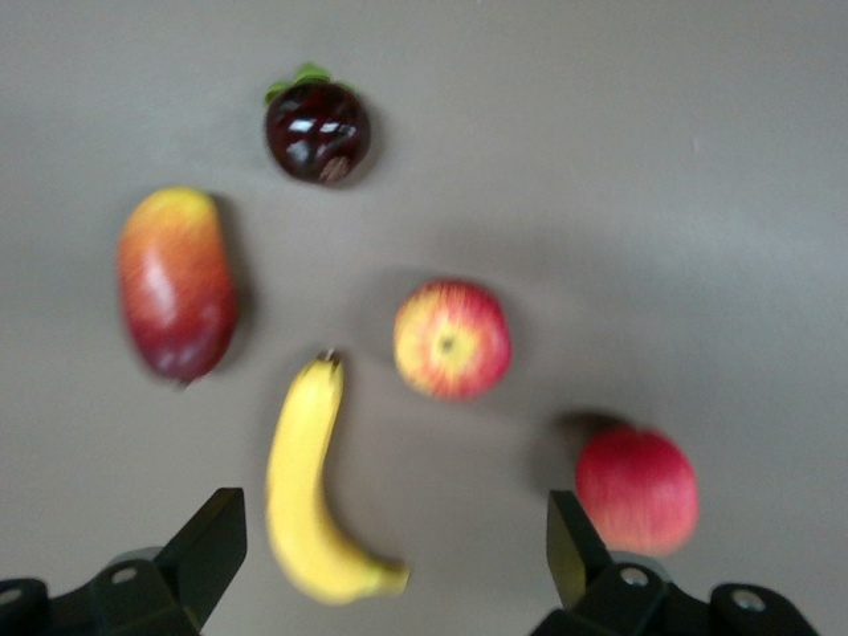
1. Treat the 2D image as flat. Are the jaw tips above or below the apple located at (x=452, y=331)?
below
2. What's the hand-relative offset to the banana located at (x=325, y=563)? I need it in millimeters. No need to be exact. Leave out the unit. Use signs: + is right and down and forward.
-63, +124, +186
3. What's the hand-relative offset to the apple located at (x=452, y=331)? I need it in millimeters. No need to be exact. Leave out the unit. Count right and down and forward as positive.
+24, -46, +132
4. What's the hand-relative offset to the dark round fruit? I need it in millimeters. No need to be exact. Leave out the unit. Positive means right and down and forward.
-51, -162, +128
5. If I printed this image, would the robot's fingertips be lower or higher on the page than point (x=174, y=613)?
higher
